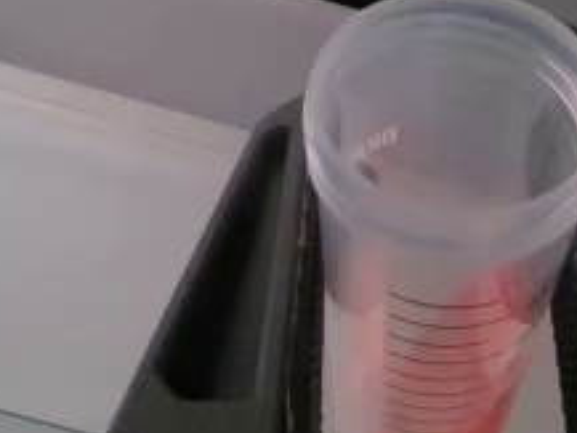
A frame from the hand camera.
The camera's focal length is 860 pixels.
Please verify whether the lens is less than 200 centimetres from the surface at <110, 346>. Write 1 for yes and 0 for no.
1
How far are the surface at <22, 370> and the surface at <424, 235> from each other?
Around 1026 millimetres.
